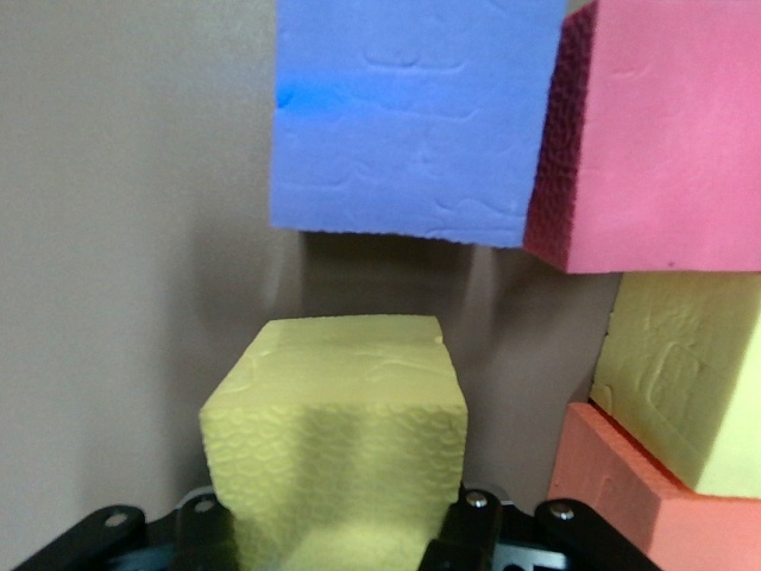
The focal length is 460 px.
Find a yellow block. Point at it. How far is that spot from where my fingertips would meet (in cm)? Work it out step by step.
Where the fingertips would meet: at (353, 454), depth ≈ 16.4 cm
Yellow block: at (334, 425), depth ≈ 10.1 cm
Forward = object depth − fingertip depth = 10.1 − 16.4 = -6.3 cm
Right of the fingertips ≈ 0.0 cm
Down from the fingertips ≈ -2.9 cm
Straight-line distance = √(forward² + right² + down²) = √((-6.3)² + 0.0² + (-2.9)²) = 6.9 cm
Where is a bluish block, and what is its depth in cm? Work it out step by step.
Pixel: (410, 110)
Edges: (274, 114), (543, 124)
Size in the image = √((543 − 274)² + (124 − 114)²) = 269 px
True size ≈ 5.8 cm
Distance = focal length × true size / size in the image = 460 × 5.8 / 269 = 9.9 cm
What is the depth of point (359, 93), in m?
0.10
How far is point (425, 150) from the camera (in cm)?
10.0
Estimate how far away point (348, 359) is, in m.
0.12
